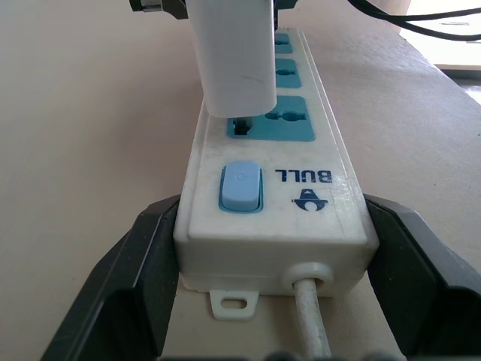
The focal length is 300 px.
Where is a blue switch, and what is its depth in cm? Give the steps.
Pixel: (241, 186)
Endpoints: (221, 186), (261, 186)
Size in the image = 261 - 221 = 40 px
Physical size ~ 1.2 cm
Depth = focal length * physical size / size in the image = 300 * 1.2 / 40 = 9.0 cm
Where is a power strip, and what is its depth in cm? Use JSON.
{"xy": [311, 229], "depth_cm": 8.1}
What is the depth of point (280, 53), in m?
0.170
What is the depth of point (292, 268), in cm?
8.6
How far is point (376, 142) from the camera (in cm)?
16.5
